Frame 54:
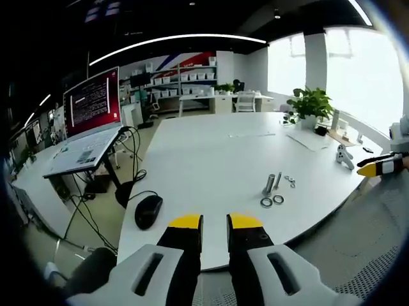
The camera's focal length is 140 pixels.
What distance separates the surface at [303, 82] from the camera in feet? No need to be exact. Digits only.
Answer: 7
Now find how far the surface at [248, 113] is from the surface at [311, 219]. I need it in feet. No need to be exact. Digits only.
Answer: 4
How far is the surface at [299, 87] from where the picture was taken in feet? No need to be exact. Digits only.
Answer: 8
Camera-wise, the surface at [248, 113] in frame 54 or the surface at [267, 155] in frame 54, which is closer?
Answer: surface at [267, 155] in frame 54
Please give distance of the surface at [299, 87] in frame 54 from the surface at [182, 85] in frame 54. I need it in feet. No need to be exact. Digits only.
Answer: 13
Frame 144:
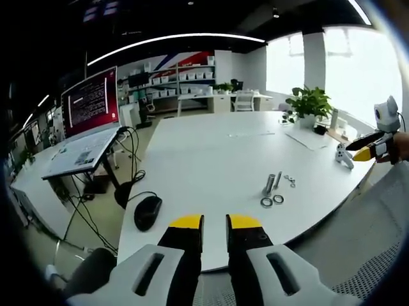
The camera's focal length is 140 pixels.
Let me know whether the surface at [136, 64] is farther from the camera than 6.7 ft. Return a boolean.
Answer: True
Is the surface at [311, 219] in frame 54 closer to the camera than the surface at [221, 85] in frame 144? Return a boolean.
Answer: True
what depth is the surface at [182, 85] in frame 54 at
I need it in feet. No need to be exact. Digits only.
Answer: 15
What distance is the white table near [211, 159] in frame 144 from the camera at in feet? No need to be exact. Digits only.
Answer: 2
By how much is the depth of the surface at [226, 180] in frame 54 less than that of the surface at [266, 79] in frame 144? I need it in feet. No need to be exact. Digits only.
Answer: 10
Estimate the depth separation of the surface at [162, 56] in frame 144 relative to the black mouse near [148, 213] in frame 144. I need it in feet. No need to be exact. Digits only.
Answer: 12
